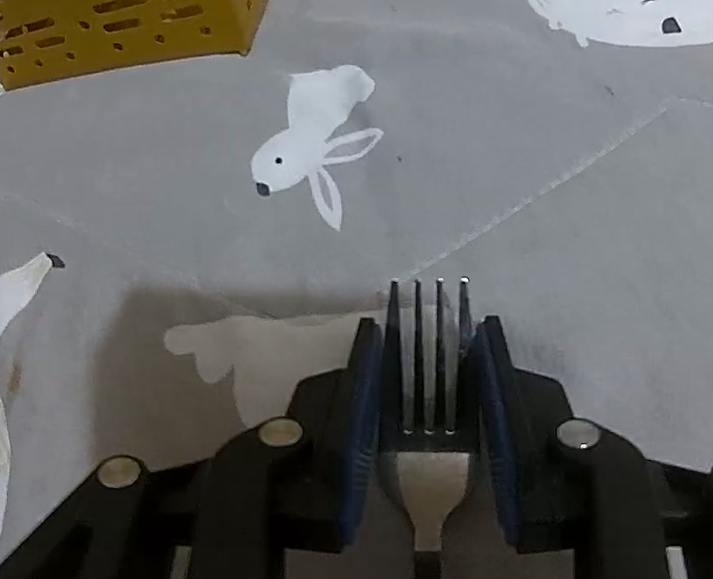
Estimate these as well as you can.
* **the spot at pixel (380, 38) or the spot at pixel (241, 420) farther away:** the spot at pixel (380, 38)
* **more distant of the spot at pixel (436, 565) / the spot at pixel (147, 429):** the spot at pixel (147, 429)
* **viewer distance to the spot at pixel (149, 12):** 185 mm
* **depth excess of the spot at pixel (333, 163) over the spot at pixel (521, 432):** 79 mm
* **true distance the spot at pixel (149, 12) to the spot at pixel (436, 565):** 212 mm
